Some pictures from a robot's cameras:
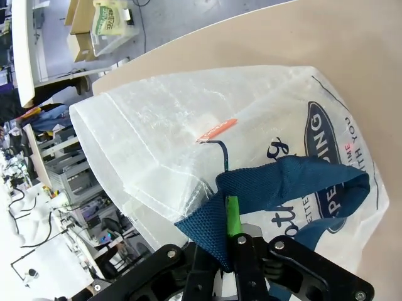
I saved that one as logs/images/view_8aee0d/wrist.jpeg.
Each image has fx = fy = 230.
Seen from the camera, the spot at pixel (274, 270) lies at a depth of 92mm.
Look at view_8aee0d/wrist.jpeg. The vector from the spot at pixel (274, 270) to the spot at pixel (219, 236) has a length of 31mm.
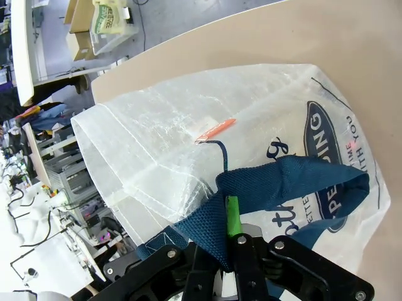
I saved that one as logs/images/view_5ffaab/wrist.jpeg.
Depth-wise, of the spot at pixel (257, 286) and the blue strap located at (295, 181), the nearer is the spot at pixel (257, 286).
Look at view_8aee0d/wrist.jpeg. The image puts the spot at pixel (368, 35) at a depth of 213mm.
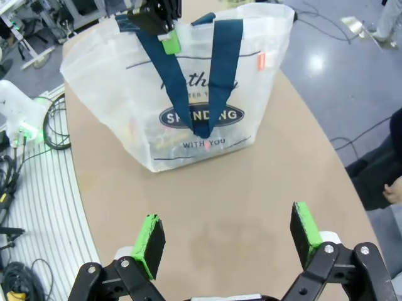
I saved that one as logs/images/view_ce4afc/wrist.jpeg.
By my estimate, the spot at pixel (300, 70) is 1450mm from the camera.
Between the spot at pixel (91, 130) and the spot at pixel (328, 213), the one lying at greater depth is the spot at pixel (91, 130).
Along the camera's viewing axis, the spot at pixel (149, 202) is 498mm out.
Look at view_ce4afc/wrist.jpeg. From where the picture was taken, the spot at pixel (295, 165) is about 490mm away.
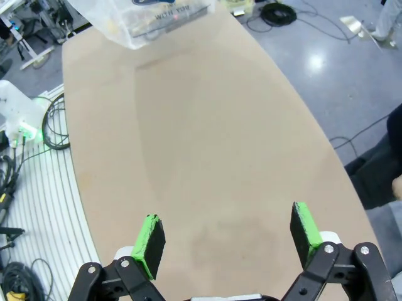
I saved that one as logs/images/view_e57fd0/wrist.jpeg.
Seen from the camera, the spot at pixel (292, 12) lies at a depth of 1567mm.
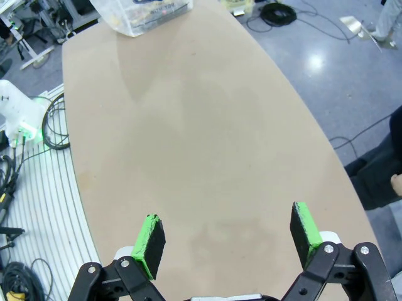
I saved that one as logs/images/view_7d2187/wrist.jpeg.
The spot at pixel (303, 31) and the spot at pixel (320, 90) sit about 595mm from each other.
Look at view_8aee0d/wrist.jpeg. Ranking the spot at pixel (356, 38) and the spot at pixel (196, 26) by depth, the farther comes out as the spot at pixel (196, 26).
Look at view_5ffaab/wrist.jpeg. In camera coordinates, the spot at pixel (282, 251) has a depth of 90mm.
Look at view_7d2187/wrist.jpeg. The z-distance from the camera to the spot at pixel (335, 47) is 1415mm.
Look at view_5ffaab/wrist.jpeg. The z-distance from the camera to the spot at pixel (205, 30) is 367mm.
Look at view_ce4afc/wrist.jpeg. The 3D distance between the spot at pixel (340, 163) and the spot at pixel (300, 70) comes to 1230mm.
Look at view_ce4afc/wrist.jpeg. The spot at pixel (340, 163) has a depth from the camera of 478mm.
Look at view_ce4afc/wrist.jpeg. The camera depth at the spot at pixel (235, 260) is 436mm.
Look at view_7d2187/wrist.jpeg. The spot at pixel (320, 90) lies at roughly 1298mm from the camera.
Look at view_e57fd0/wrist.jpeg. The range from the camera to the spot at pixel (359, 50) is 1394mm.
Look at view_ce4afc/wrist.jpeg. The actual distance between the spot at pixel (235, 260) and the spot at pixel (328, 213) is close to 231mm.
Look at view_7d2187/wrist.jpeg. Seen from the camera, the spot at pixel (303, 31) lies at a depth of 1489mm.
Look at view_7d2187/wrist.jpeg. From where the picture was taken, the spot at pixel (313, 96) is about 1288mm away.
